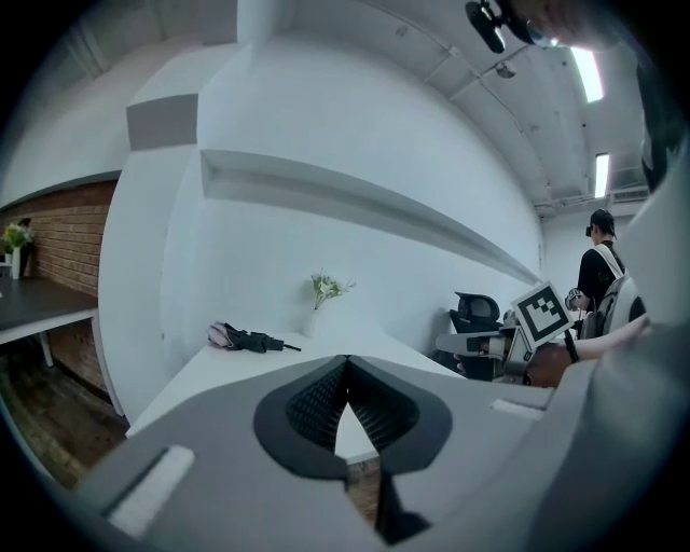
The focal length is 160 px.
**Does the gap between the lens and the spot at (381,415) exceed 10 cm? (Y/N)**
N.

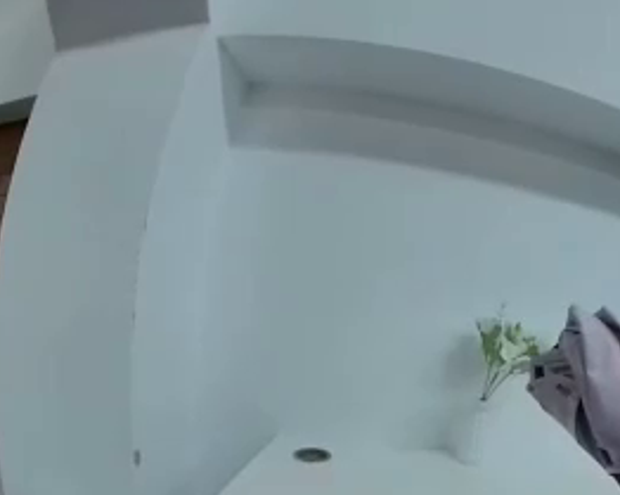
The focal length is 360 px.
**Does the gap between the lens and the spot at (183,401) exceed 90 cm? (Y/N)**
N.

